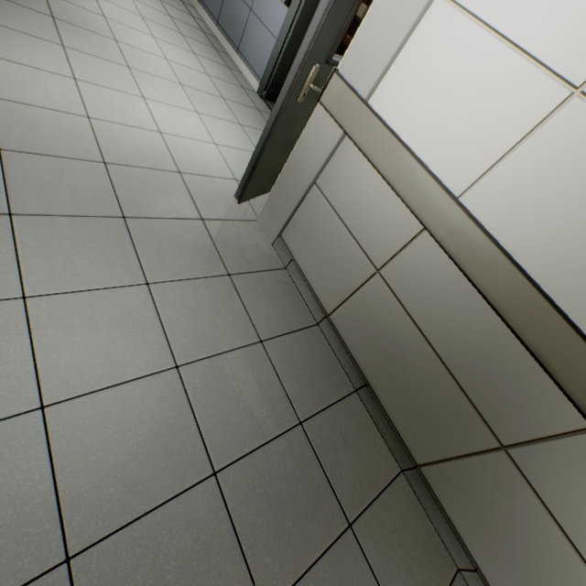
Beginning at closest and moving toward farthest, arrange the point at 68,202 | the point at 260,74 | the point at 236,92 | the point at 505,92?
the point at 505,92, the point at 68,202, the point at 236,92, the point at 260,74

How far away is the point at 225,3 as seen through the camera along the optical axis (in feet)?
14.4

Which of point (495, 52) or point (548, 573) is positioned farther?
point (548, 573)

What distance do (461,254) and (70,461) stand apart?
5.70 feet

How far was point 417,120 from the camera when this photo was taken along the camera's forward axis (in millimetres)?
1391

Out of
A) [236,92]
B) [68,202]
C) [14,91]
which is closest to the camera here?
[68,202]

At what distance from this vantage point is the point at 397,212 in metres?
1.53

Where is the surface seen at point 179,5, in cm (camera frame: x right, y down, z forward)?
(-180, -456, 466)

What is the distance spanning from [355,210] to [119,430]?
62.2 inches

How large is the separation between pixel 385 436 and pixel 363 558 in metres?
0.60

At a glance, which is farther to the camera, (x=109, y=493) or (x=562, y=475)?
(x=562, y=475)

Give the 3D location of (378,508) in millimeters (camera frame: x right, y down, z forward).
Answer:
(441, 1111, 1510)

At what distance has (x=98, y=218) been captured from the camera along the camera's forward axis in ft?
5.52

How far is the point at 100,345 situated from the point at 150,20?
4.52 m

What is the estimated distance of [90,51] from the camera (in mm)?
2635

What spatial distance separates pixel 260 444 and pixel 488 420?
1.06 meters

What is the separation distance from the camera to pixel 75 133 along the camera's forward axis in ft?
6.48

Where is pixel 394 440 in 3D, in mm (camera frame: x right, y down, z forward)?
(594, 867, 1719)

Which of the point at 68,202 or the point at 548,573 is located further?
the point at 68,202

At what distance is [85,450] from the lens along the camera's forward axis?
1.08 m

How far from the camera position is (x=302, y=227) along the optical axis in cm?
207

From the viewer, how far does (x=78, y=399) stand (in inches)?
45.7

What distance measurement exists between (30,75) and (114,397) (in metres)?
2.43
